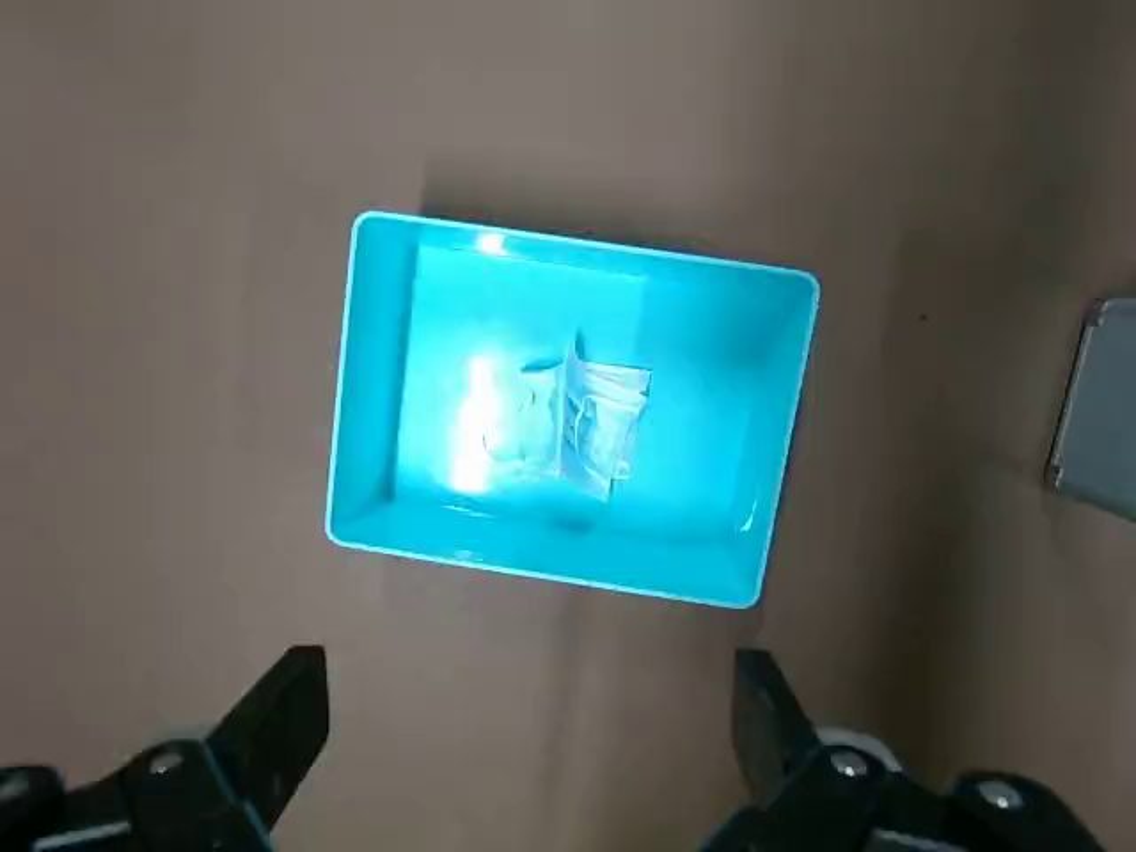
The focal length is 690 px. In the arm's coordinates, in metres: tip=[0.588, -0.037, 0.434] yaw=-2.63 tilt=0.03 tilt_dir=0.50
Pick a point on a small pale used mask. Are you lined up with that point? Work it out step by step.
Small pale used mask: at (575, 418)
Going straight down, the gripper lands at: (587, 431)
Gap right in the image: about -0.009 m
Gap up in the image: about 0.012 m
Image right, in the arm's axes = (cos(yaw), sin(yaw)) = (cos(-2.63), sin(-2.63)) = (-0.872, -0.490)
Image up, in the arm's axes = (-sin(yaw), cos(yaw)) = (0.490, -0.872)
Move = gap right * image right + gap up * image up = -0.009 * (-0.872, -0.490) + 0.012 * (0.490, -0.872) = (0.014, -0.006) m
Target = tip + move = (0.588, -0.037) + (0.014, -0.006) = (0.602, -0.043) m
Length of the move = sqrt(0.014^2 + (-0.006)^2) = 0.015 m
Lined up (within 0.02 m)? 0.015 < 0.02, so yes
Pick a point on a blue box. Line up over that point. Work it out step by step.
Blue box: at (552, 560)
Going straight down, the gripper lands at: (587, 431)
Gap right in the image: about -0.026 m
Gap up in the image: about -0.091 m
Image right, in the arm's axes = (cos(yaw), sin(yaw)) = (cos(-2.63), sin(-2.63)) = (-0.872, -0.490)
Image up, in the arm's axes = (-sin(yaw), cos(yaw)) = (0.490, -0.872)
Move = gap right * image right + gap up * image up = -0.026 * (-0.872, -0.490) + (-0.091) * (0.490, -0.872) = (-0.022, 0.092) m
Target = tip + move = (0.588, -0.037) + (-0.022, 0.092) = (0.566, 0.055) m
Length of the move = sqrt((-0.022)^2 + 0.092^2) = 0.095 m
Already lined up (within 0.02 m)? 0.095 >= 0.02, so no
